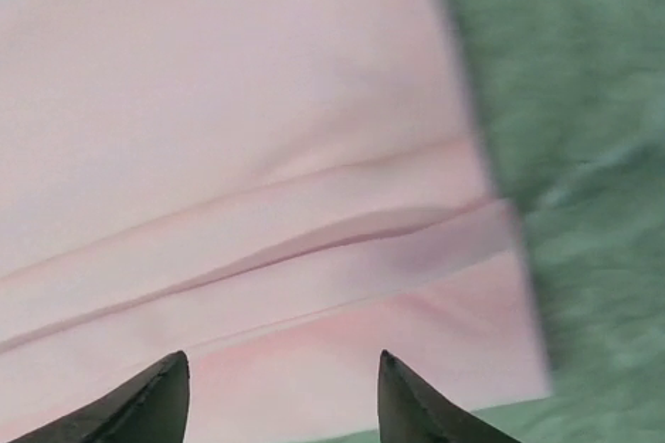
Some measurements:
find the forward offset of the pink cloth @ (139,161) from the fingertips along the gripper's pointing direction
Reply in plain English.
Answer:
Projected onto the approach axis, the distance from the fingertips to the pink cloth @ (139,161) comes to 118 mm.
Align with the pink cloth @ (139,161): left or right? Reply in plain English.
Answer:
Relative to my fingers, the pink cloth @ (139,161) is on my left.
